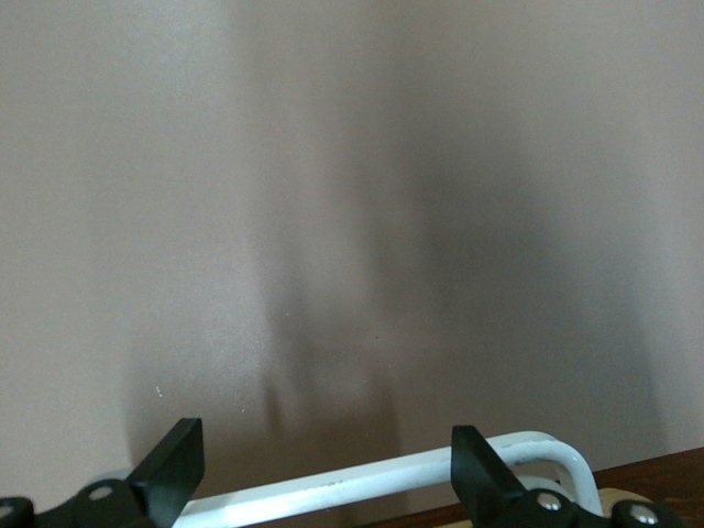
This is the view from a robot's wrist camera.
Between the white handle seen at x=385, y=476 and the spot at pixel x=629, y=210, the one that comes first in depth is the white handle seen at x=385, y=476.
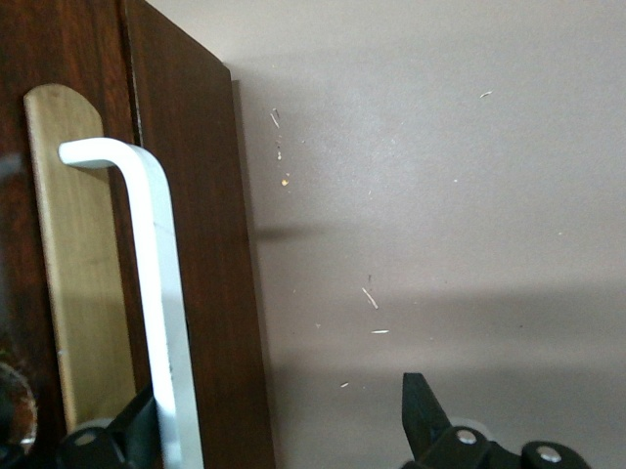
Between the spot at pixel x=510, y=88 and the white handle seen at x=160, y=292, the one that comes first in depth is the white handle seen at x=160, y=292.
